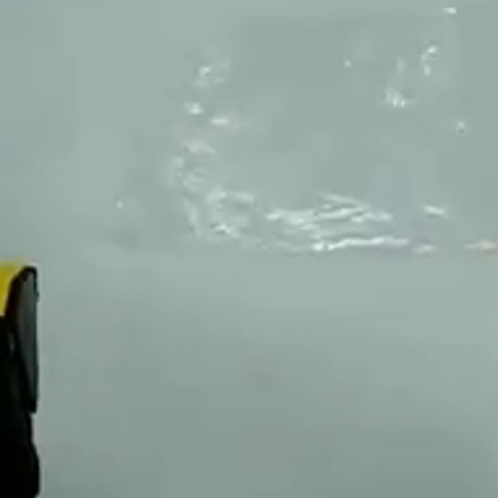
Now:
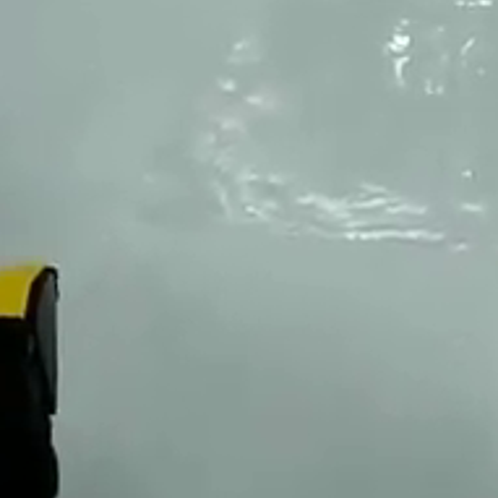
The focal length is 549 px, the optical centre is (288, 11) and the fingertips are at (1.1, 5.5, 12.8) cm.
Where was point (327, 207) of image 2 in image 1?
[294, 220]
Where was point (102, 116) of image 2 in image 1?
[75, 144]
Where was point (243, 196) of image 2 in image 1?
[213, 215]
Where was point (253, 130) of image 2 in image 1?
[221, 150]
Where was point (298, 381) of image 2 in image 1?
[274, 391]
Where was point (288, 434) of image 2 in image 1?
[267, 444]
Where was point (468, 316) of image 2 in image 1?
[444, 323]
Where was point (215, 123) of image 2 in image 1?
[183, 146]
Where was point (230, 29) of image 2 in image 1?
[196, 54]
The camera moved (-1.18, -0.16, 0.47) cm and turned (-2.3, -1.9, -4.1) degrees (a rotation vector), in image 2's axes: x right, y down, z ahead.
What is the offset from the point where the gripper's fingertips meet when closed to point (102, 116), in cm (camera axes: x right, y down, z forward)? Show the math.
In image 1: (75, 144)
Lens distortion: too large to triangulate
Depth ~ 28.4 cm
Right of the camera ~ -10.1 cm
Down from the camera ~ 5.7 cm
Offset = (right, down, depth) - fingertips = (-10.1, 5.7, 28.4) - (1.1, 5.5, 12.8) = (-11.2, 0.2, 15.6) cm
Between the fingers? no
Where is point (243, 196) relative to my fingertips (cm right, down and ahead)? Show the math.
In image 1: (213, 215)
Lens distortion: too large to triangulate
Depth ~ 22.5 cm
Right of the camera ~ -1.9 cm
Down from the camera ~ 7.9 cm
Offset = (right, down, depth) - fingertips = (-1.9, 7.9, 22.5) - (1.1, 5.5, 12.8) = (-3.0, 2.4, 9.7) cm
Between the fingers? no
